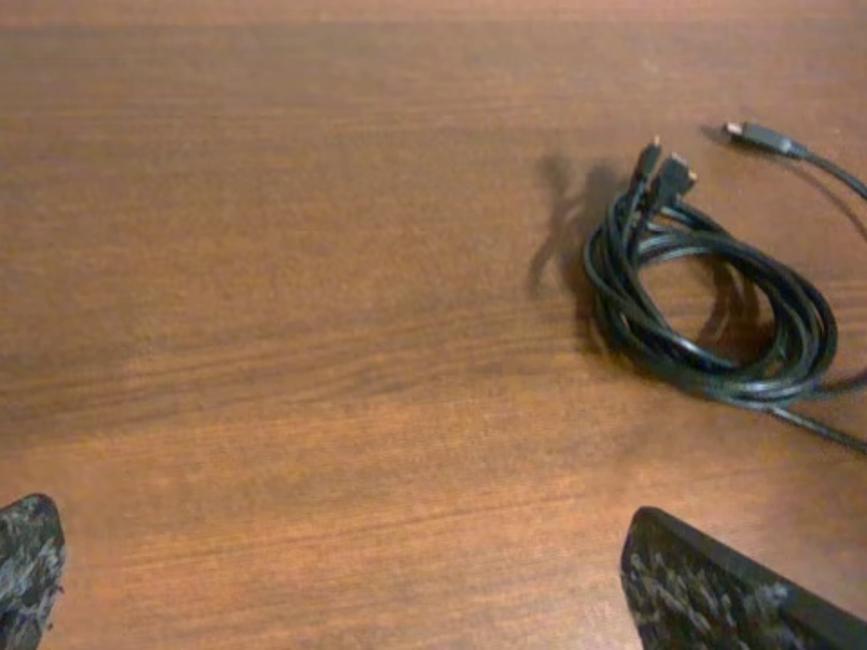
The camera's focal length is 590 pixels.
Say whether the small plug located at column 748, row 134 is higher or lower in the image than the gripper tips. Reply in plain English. The small plug located at column 748, row 134 is higher in the image.
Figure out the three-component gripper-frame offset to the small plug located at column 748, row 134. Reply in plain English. Estimate: 26.1 cm right, 1.7 cm up and 33.2 cm forward.
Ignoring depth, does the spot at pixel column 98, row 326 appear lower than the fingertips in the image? No.
